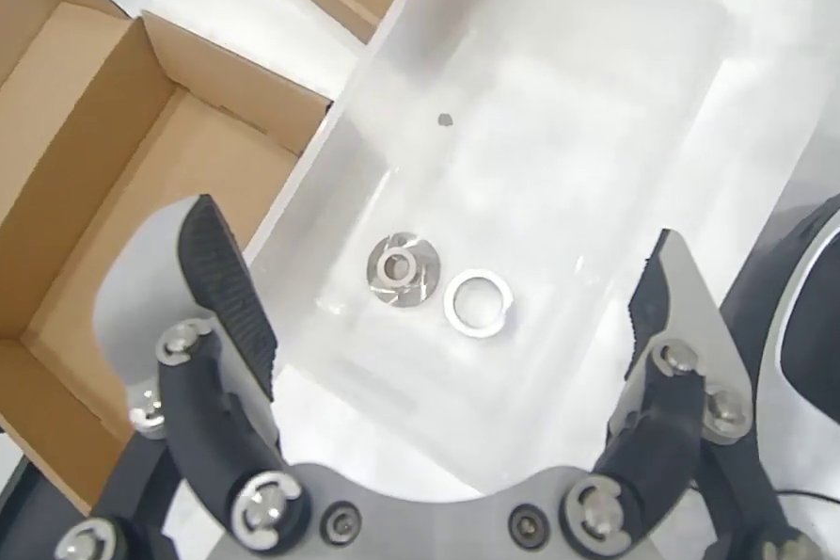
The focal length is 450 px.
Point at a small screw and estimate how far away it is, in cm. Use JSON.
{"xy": [527, 521], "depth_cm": 6.1}
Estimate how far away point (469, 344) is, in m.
0.327
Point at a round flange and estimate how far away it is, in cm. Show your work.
Location: (402, 266)
Opposite edges: (403, 232), (403, 307)
Span in pixels = 307 - 232 = 75 px
Actual span ≈ 5.6 cm
Distance from the camera = focal length × actual span / span in pixels = 450 × 5.6 / 75 = 33.6 cm
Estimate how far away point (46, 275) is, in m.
0.407
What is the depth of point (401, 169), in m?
0.364
